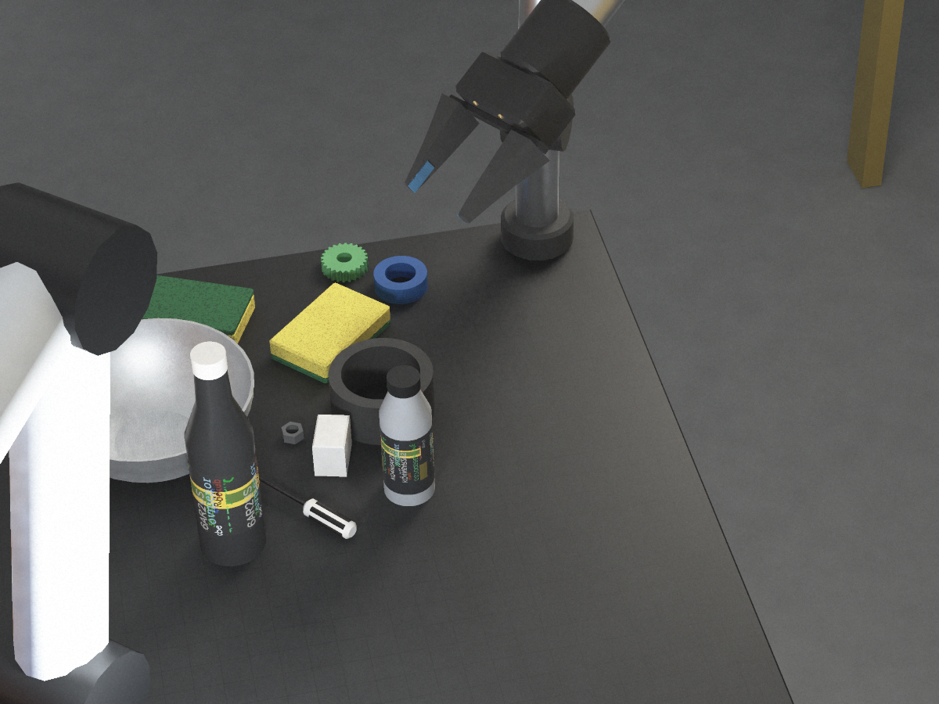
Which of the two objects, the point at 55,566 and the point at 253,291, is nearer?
the point at 55,566

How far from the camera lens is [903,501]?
10.982 ft

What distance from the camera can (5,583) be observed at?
78.86 inches

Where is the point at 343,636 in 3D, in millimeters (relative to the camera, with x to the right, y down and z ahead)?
(-110, 248, 1947)

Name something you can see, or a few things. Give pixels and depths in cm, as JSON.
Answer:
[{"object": "bottle", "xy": [406, 439], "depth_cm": 200.7}]

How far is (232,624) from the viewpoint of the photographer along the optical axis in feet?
6.431

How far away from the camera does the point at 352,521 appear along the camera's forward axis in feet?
6.658

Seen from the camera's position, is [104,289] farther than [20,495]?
No

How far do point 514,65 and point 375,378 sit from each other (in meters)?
0.442

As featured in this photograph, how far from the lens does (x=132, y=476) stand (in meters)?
2.036

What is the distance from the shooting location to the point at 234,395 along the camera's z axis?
2.137 metres

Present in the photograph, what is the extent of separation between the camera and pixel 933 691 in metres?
3.074

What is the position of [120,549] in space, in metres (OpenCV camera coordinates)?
(-0.318, 0.180, 2.031)

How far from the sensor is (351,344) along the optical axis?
2.203 meters

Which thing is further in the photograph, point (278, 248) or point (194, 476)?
point (278, 248)

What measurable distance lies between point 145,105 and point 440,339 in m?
2.054

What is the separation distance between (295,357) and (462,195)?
1.768m

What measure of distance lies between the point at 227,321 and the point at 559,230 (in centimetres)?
35.9
